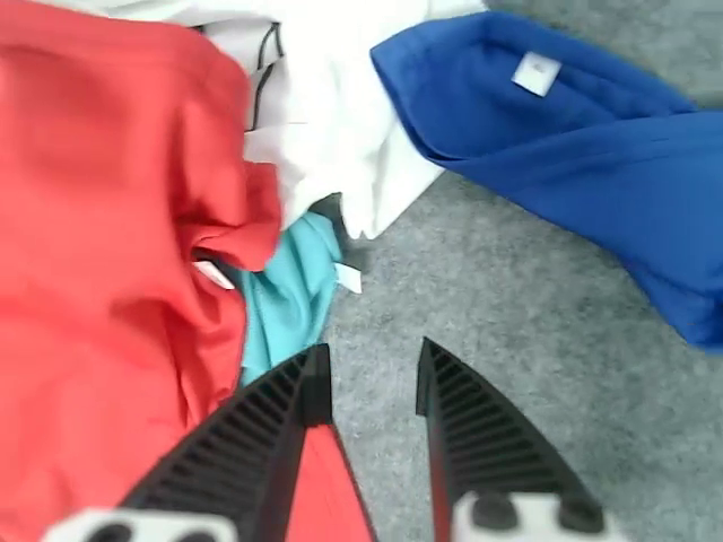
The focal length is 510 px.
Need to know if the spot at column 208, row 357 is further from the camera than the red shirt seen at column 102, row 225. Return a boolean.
true
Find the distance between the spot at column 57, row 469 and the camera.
The depth is 9.1 in.
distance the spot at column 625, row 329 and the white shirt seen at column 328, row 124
Best guess: 6.5 in.
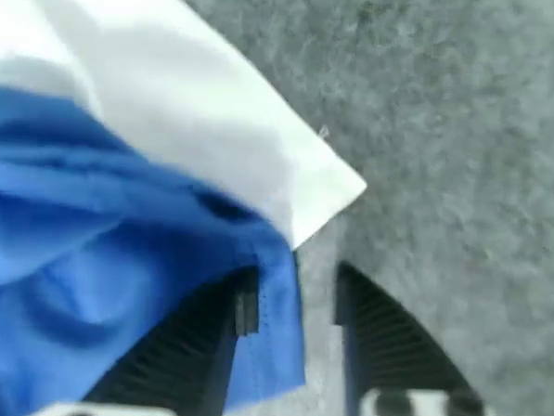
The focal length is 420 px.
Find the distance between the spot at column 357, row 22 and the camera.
The depth is 3.8 in.
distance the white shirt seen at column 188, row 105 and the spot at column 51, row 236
Best guess: 1.6 in.
